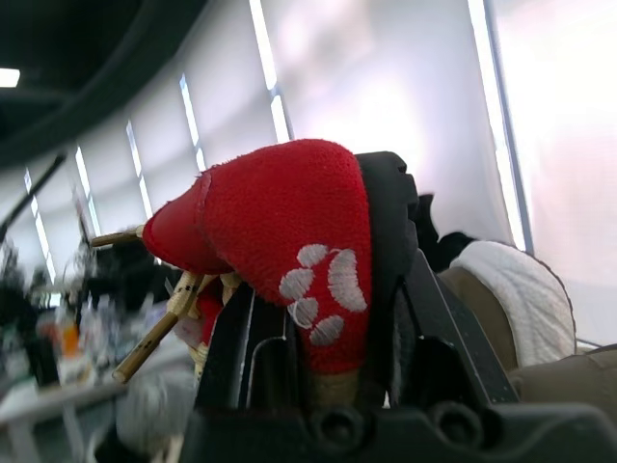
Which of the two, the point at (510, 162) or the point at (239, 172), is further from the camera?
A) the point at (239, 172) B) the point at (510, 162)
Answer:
B
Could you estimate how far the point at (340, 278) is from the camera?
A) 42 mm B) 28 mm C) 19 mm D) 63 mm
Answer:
D
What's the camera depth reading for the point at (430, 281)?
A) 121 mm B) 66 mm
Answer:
B
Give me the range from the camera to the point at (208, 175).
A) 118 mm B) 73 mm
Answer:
B
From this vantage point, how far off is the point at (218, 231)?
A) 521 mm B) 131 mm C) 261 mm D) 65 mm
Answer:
D
